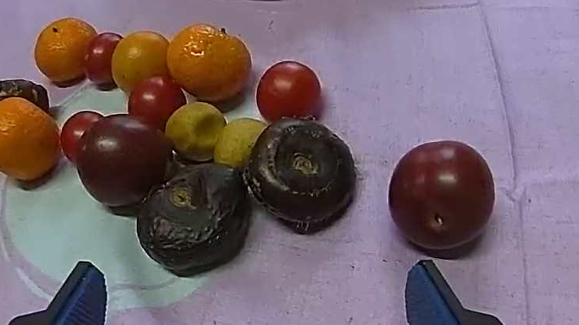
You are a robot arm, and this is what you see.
Operator: Cropping away the lower part of the picture bit by bit, which of the yellow fruit at (196, 125) or the dark wrinkled fruit at (196, 221) is the last to remain?
Robot: The yellow fruit
Operator: Viewing this photo on a small screen that starts at the top and scrolls down, which of the yellow fruit at (196, 125) or the dark wrinkled fruit at (196, 221) comes into view first?
Robot: The yellow fruit
Operator: If the yellow fruit at (196, 125) swapped spots with whatever lies at the centre of the frame, would the centre item head right or left?
Robot: Left
Operator: Does the dark wrinkled fruit at (196, 221) lie within pixel columns 0 to width / 2?
Robot: Yes
